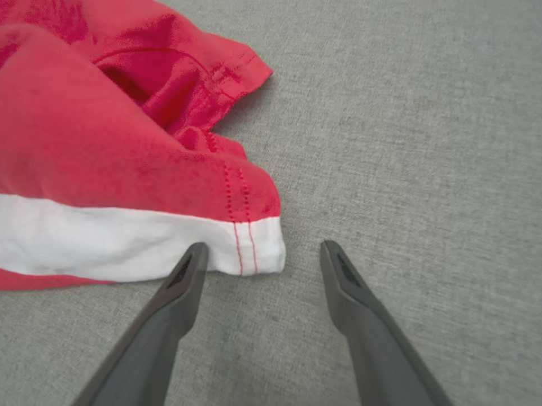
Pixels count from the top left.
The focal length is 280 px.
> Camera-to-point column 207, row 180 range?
9.1 cm.
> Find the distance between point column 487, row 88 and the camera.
13.0 cm.
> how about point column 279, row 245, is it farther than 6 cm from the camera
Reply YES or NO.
YES.
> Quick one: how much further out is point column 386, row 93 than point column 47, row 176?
4.1 cm.
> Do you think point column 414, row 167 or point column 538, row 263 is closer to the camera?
Point column 538, row 263.
